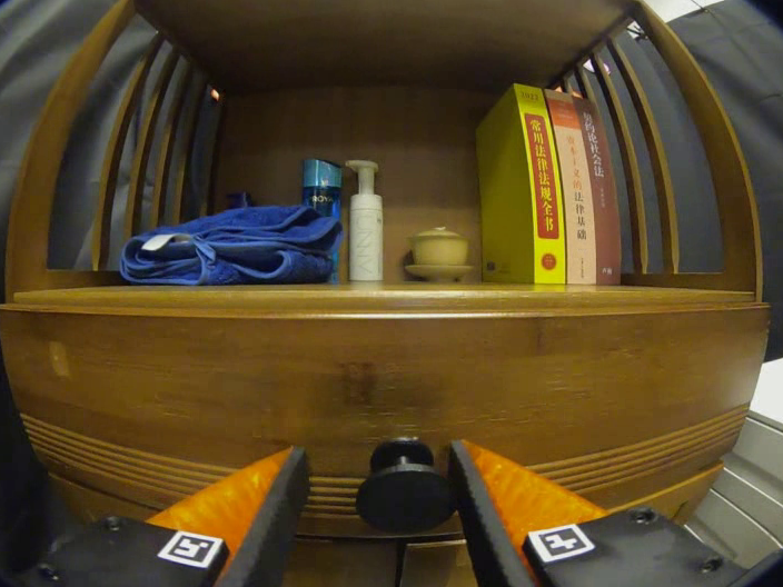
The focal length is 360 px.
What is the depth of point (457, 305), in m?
0.155
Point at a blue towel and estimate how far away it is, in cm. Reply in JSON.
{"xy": [251, 245], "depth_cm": 25.0}
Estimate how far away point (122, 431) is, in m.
0.153
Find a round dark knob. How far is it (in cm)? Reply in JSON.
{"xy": [405, 491], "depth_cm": 11.8}
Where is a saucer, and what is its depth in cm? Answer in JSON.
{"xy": [435, 272], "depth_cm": 43.3}
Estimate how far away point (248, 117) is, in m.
0.500
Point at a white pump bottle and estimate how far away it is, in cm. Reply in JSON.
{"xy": [365, 206], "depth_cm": 45.6}
